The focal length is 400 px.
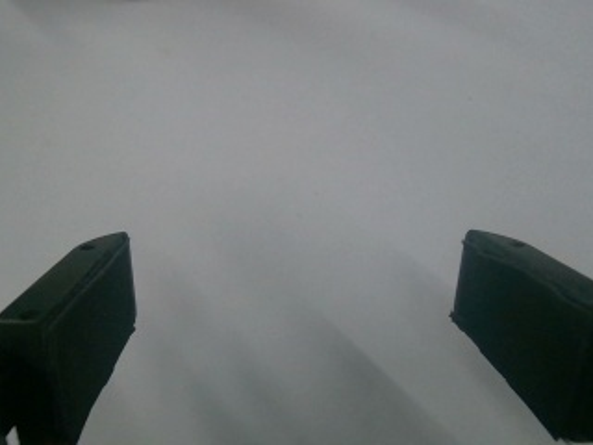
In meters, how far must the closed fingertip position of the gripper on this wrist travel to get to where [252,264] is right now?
0.035

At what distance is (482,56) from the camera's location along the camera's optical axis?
23.2 cm

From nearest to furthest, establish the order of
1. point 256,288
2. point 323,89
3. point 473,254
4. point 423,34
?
point 473,254, point 256,288, point 323,89, point 423,34

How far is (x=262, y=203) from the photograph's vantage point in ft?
0.526

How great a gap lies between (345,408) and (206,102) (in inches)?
5.85

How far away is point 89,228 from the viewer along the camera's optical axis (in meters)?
0.148

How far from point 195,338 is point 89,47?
7.35 inches

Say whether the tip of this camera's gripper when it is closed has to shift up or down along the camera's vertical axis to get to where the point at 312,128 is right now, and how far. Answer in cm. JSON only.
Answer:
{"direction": "up", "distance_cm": 5.0}

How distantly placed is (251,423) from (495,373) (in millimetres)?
75

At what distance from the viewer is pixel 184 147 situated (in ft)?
0.577

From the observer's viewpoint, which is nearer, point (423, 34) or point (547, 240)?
point (547, 240)

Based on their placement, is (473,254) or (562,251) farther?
(562,251)

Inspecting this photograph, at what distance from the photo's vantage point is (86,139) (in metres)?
0.175

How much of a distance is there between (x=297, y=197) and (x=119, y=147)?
8.4 cm

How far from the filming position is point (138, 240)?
146mm

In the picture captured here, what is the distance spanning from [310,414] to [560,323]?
72 mm

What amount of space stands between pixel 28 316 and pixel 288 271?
94 millimetres

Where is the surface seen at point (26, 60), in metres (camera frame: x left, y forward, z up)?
(0.149, 0.209, 0.090)

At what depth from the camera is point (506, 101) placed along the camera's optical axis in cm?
20.8

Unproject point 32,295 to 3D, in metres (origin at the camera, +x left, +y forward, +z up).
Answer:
(0.044, 0.064, -0.012)

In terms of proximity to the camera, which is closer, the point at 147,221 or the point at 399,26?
the point at 147,221

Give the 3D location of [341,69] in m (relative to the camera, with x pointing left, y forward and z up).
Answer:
(-0.024, 0.218, 0.082)

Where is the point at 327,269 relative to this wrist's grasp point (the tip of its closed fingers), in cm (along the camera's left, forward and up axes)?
(-1.2, 3.2, -1.0)

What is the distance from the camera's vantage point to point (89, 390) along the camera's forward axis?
0.222ft

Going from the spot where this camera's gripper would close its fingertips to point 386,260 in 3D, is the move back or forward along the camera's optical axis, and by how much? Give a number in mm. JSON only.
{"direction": "forward", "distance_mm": 36}

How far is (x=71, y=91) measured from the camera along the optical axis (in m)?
0.195

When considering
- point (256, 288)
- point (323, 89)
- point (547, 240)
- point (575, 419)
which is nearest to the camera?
point (575, 419)
